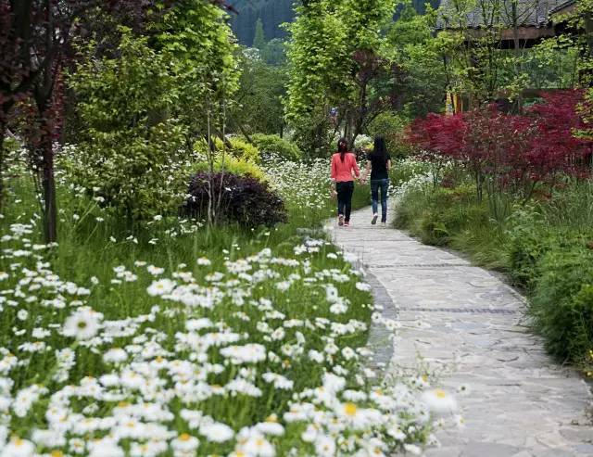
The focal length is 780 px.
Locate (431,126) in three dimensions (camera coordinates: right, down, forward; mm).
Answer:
(2800, -2117, 16188)

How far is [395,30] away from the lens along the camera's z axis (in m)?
50.1

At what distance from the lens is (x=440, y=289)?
932 centimetres

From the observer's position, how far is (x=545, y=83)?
4288 cm

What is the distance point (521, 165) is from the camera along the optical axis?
1324 cm

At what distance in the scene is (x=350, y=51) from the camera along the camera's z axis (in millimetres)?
31031

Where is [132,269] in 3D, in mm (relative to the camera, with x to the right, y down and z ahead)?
(-1514, 377, 7215)

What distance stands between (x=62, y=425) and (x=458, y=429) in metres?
2.66

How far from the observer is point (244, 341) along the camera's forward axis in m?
4.66

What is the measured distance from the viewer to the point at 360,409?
128 inches

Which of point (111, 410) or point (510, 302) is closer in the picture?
point (111, 410)

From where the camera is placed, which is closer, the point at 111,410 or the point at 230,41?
the point at 111,410

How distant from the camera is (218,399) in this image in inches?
144

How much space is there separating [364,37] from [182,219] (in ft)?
69.8

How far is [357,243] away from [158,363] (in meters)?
10.4

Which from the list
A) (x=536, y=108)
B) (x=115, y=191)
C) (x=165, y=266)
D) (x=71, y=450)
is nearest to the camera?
(x=71, y=450)

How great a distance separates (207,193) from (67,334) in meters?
8.24

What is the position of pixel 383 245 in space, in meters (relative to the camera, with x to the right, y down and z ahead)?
(1.50, 0.29, 13.47)

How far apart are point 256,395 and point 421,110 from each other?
37481mm

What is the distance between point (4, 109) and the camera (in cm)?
681

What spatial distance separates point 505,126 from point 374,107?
14984 millimetres

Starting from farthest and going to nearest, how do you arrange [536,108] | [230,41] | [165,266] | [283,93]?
[283,93], [230,41], [536,108], [165,266]

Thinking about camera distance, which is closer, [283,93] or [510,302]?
[510,302]
